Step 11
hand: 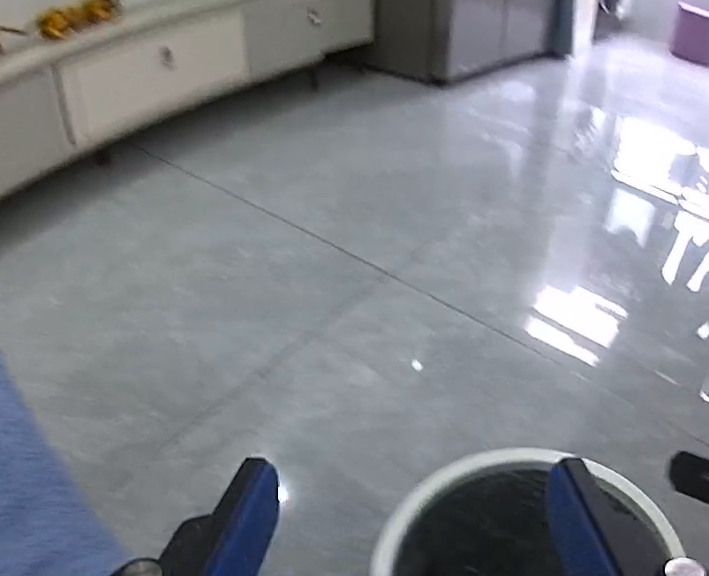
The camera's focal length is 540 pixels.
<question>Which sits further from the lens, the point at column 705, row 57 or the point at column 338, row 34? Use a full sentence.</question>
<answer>Given the point at column 338, row 34 and the point at column 705, row 57, the farther one from the lens is the point at column 705, row 57.</answer>
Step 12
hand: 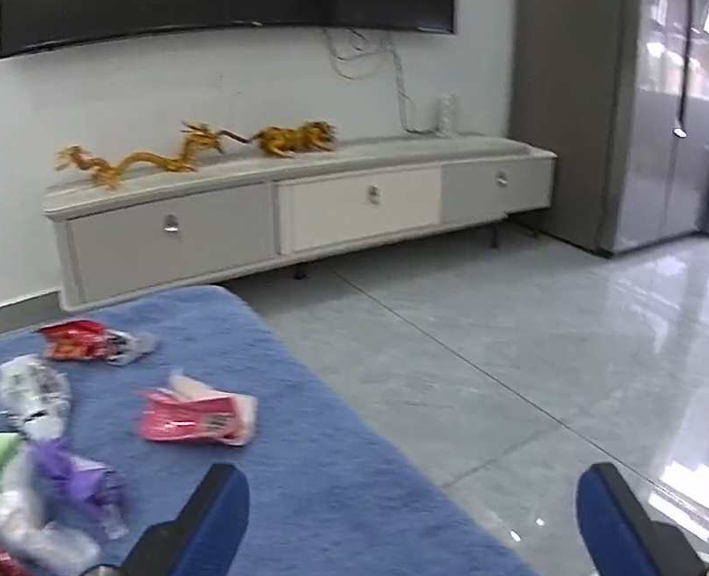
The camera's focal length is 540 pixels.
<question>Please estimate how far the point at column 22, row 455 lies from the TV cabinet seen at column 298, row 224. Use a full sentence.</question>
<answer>Measured in 3D, the distance from the point at column 22, row 455 to the TV cabinet seen at column 298, row 224 is 1.35 m.</answer>
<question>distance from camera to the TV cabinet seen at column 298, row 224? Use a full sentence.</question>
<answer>The TV cabinet seen at column 298, row 224 has a depth from the camera of 1.60 m.</answer>
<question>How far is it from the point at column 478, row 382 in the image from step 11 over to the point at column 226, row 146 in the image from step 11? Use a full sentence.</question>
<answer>The Euclidean distance from the point at column 478, row 382 in the image from step 11 to the point at column 226, row 146 in the image from step 11 measures 1.06 m.</answer>
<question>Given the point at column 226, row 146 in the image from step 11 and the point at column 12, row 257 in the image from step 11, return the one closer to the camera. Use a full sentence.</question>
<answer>Comparing how far the point at column 226, row 146 in the image from step 11 and the point at column 12, row 257 in the image from step 11 are from the camera, the nearer is the point at column 12, row 257 in the image from step 11.</answer>
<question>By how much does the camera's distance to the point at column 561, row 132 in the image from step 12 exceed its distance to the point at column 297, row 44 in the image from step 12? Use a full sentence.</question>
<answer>The additional distance from the camera to the point at column 561, row 132 in the image from step 12, beyond the point at column 297, row 44 in the image from step 12, is 0.36 m.</answer>
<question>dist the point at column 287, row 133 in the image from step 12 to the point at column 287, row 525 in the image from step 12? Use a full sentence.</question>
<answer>The straight-line distance between the point at column 287, row 133 in the image from step 12 and the point at column 287, row 525 in the image from step 12 is 1.49 m.</answer>
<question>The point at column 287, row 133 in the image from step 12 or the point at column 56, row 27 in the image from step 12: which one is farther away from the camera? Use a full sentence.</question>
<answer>Of the point at column 287, row 133 in the image from step 12 and the point at column 56, row 27 in the image from step 12, the one sitting further away is the point at column 287, row 133 in the image from step 12.</answer>
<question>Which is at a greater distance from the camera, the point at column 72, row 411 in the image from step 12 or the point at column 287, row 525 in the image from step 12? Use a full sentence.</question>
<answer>Ranking the point at column 72, row 411 in the image from step 12 and the point at column 287, row 525 in the image from step 12 by depth, the farther comes out as the point at column 72, row 411 in the image from step 12.</answer>
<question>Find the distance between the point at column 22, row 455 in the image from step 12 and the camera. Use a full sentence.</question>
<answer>The z-distance from the camera to the point at column 22, row 455 in the image from step 12 is 0.28 m.</answer>
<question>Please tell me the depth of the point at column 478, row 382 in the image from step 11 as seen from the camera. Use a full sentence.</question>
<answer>Along the camera's viewing axis, the point at column 478, row 382 in the image from step 11 is 0.82 m out.</answer>
